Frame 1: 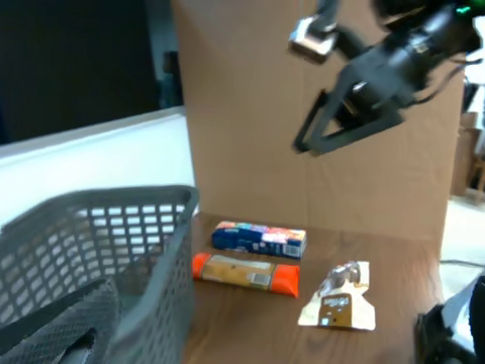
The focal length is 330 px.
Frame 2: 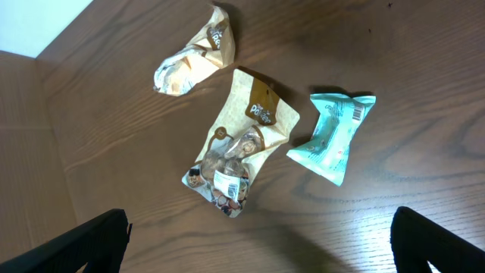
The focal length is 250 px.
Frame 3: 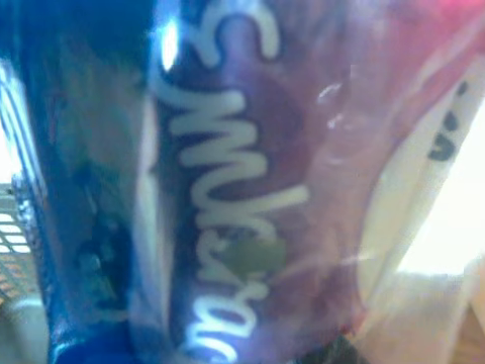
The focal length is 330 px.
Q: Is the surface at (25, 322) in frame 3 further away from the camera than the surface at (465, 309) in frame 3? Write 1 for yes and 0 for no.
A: 0
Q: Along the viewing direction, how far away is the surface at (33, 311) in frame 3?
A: The surface at (33, 311) in frame 3 sits about 512 mm away.
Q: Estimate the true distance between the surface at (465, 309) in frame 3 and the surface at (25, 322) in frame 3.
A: Roughly 740 mm in a straight line.
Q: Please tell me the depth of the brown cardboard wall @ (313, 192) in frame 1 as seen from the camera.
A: Its depth is about 1026 mm.
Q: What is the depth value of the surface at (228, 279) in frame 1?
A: Roughly 806 mm.
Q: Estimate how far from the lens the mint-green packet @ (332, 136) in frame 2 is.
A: The mint-green packet @ (332, 136) in frame 2 sits about 317 mm away.
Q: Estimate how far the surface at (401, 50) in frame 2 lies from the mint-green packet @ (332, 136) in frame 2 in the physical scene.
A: About 149 mm, straight-line.
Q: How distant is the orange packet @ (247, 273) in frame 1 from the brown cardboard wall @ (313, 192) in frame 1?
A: It's about 362 mm.
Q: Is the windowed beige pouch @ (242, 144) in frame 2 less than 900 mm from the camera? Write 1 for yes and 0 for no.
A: 1
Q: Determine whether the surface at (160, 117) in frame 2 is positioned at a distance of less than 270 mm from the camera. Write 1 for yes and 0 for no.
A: 0
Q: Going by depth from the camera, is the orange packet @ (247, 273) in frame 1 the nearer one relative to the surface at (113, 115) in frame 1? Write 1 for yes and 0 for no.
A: 1
